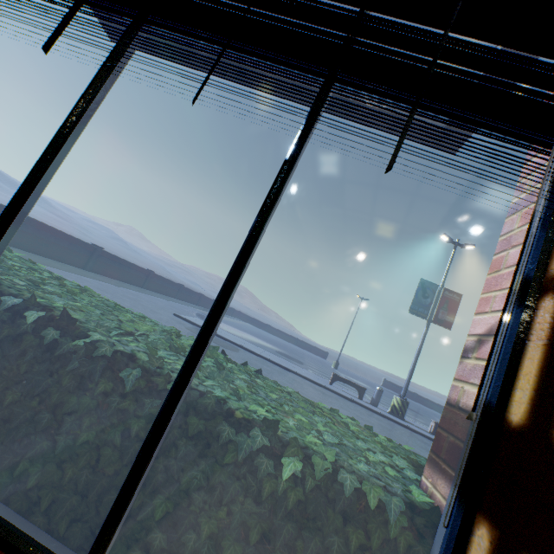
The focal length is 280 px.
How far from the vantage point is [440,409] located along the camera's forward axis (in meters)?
50.6

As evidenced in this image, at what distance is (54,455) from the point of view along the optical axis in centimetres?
116

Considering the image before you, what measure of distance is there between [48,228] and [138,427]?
15.6 m

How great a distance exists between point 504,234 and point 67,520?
7.70 ft

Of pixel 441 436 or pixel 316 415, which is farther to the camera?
pixel 316 415

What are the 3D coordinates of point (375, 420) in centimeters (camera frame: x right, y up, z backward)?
(372, -542, -1048)

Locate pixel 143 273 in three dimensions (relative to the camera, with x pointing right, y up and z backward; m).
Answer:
(-10.09, 0.29, -20.91)

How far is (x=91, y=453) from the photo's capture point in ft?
3.75

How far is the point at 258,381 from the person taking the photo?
1.77 meters

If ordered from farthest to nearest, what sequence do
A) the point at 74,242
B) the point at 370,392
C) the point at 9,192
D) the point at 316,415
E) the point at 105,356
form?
the point at 9,192
the point at 370,392
the point at 74,242
the point at 316,415
the point at 105,356

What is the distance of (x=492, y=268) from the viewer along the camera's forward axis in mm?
1402

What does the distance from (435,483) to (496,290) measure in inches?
34.9

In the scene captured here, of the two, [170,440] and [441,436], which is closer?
[170,440]

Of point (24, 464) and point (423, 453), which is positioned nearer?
point (24, 464)

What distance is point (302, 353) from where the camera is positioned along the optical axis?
35625 millimetres

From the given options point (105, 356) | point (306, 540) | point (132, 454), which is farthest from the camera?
point (105, 356)

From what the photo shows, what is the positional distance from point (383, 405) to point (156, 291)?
19364 millimetres

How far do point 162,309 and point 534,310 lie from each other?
48.5 ft

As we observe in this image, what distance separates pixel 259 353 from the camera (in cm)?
1334

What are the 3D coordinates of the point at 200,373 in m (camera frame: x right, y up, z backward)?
(-0.38, -0.48, -1.39)

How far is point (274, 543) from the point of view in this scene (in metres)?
1.02

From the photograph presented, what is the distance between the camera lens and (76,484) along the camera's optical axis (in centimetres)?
114

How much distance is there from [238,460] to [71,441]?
715 mm
